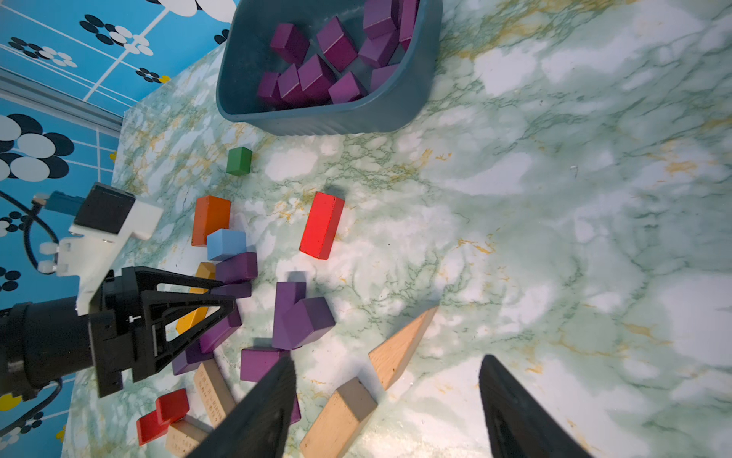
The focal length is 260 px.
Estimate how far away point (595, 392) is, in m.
0.157
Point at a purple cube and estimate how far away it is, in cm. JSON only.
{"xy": [288, 43], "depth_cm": 30.2}
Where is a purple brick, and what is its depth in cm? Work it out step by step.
Pixel: (316, 75)
Endpoints: (303, 91), (331, 69)
Size in pixels = √((331 - 303)² + (91 - 69)²) = 36 px
True size ≈ 3.7 cm
Depth = focal length × true size / size in pixels = 260 × 3.7 / 36 = 26.7 cm
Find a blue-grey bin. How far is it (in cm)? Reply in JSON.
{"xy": [387, 108], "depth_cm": 20.4}
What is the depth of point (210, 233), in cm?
32.2
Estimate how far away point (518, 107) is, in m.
0.203
